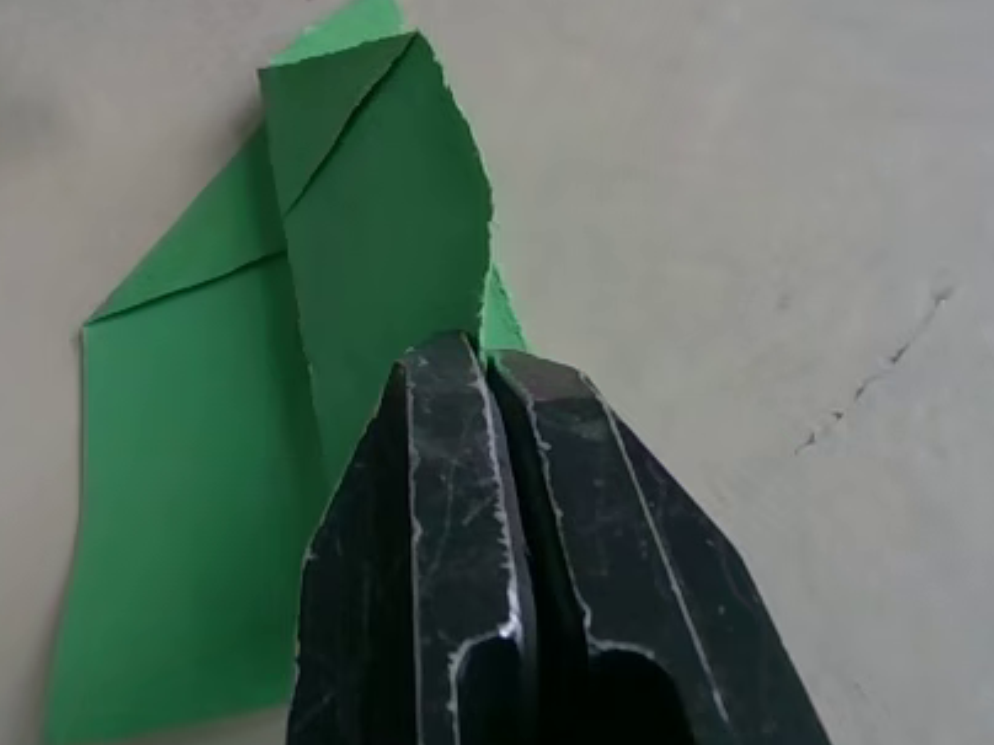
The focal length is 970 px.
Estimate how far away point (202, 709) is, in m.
0.12
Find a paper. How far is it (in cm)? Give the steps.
Position in the image: (185, 628)
Edge pixels: (46, 720), (456, 109)
Span in pixels = √((456 − 46)² + (720 − 109)²) = 736 px
True span ≈ 9.9 cm
Distance = focal length × true span ÷ span in pixels = 970 × 9.9 ÷ 736 = 13.0 cm
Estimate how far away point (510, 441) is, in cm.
7.6
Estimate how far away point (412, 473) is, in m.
0.07
